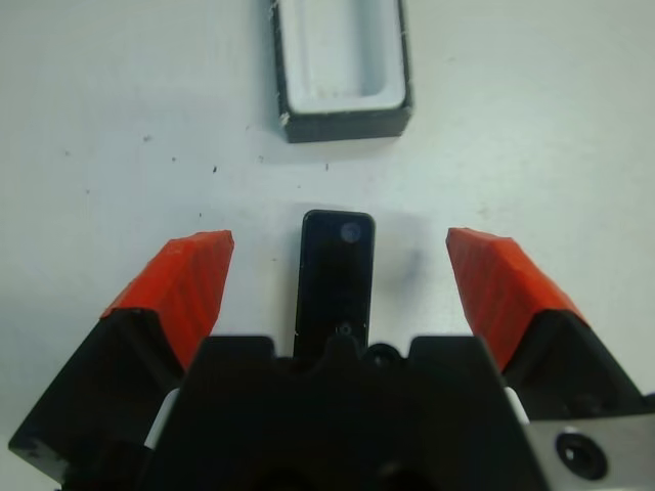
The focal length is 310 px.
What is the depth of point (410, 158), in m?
0.128
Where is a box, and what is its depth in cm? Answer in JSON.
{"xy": [340, 61], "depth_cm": 12.7}
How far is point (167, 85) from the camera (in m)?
0.129
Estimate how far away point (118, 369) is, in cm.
6.7
